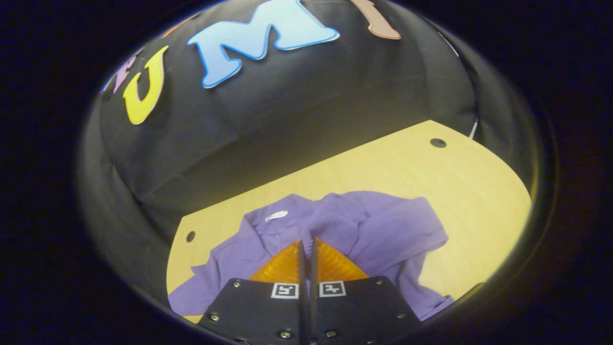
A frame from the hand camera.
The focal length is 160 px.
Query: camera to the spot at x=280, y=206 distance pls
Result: About 37.0 cm
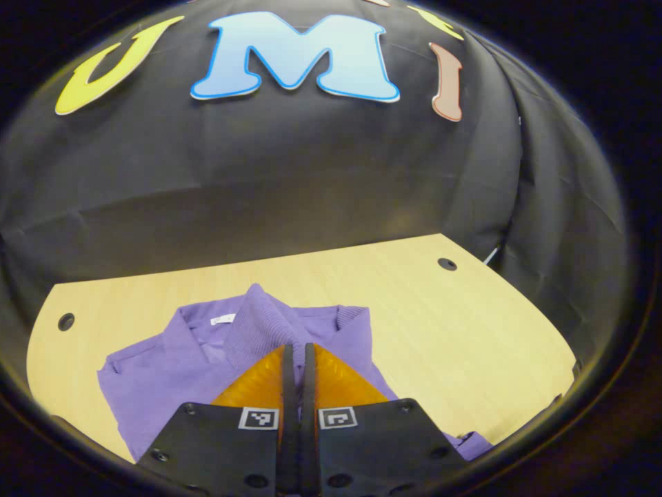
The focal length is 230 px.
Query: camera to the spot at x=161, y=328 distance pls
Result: About 24.5 cm
